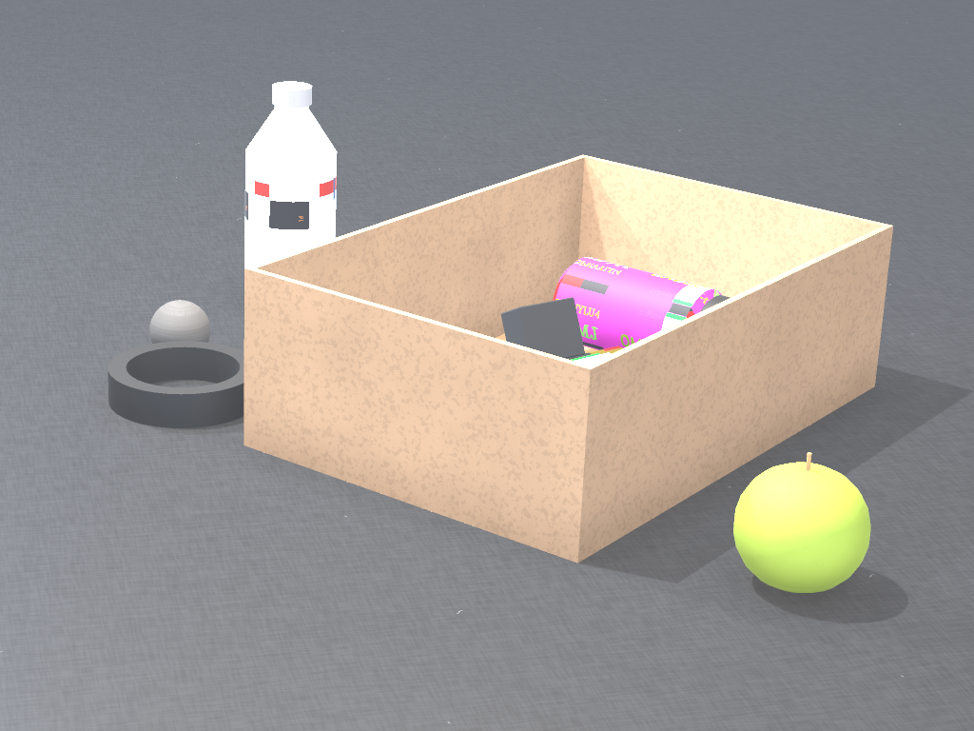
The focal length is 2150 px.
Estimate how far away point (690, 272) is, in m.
1.598
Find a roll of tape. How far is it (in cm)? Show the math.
Location: (178, 402)
Edge pixels: (108, 384), (243, 384)
Size in pixels = 243 - 108 = 135 px
Physical size ≈ 9.0 cm
Distance = focal length × physical size / size in pixels = 2150 × 9.0 / 135 = 143.3 cm
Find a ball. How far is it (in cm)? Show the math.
Location: (180, 323)
Edge pixels: (150, 321), (208, 320)
Size in pixels = √((208 - 150)² + (321 - 320)²) = 58 px
Physical size ≈ 4.0 cm
Distance = focal length × physical size / size in pixels = 2150 × 4.0 / 58 = 148.3 cm
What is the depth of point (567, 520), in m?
1.242
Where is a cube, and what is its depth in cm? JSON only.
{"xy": [546, 327], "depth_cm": 142.8}
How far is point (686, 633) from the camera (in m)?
1.170
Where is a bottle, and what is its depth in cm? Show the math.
Location: (289, 179)
Edge pixels: (245, 174), (336, 175)
Size in pixels = √((336 - 245)² + (175 - 174)²) = 91 px
Physical size ≈ 6.7 cm
Distance = focal length × physical size / size in pixels = 2150 × 6.7 / 91 = 158.3 cm
